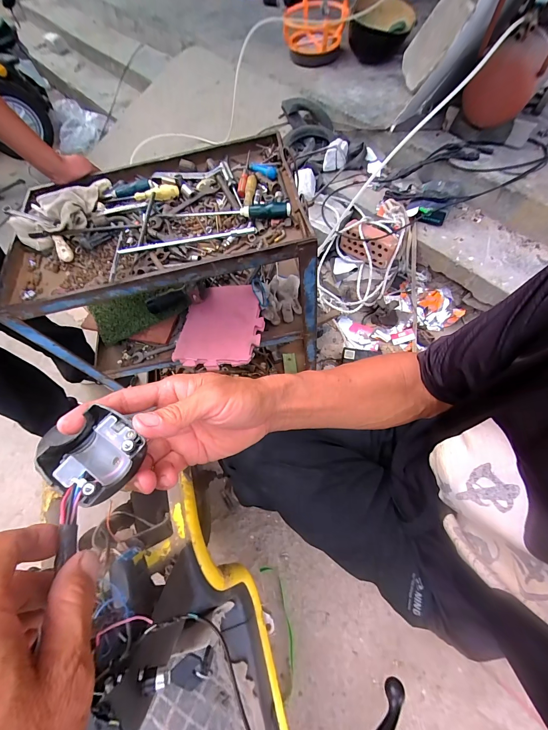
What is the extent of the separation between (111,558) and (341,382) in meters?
0.380

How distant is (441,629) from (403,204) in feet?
4.355

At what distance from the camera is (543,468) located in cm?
20.1

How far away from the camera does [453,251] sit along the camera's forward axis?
1124 millimetres

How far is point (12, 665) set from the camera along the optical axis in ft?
0.381

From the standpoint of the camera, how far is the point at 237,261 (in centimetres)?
55.3

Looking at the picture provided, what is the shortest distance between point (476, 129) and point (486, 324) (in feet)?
4.501

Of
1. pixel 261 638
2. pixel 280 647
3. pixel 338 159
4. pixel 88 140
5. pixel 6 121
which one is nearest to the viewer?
pixel 6 121

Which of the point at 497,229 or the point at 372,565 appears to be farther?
the point at 497,229

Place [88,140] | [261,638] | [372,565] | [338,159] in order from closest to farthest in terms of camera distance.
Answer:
[372,565]
[261,638]
[338,159]
[88,140]

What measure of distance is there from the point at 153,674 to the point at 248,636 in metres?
0.411

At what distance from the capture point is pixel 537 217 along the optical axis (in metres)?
1.066

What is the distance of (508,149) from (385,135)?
48.3 cm

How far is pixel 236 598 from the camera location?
0.624m

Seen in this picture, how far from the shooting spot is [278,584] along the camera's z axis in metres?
0.915

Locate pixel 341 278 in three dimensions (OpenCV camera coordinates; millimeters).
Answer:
(287, -371, 1254)

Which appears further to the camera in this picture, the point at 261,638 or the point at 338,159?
the point at 338,159

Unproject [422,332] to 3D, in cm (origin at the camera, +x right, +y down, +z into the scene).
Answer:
(59.7, -13.3, 118.2)

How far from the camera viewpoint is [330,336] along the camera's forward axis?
127.1 centimetres

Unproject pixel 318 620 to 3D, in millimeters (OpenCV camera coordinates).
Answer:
(131, 750, 863)

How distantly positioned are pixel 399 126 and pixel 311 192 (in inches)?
19.08

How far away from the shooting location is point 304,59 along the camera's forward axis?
135.1 cm

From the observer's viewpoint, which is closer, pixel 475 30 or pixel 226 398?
pixel 226 398
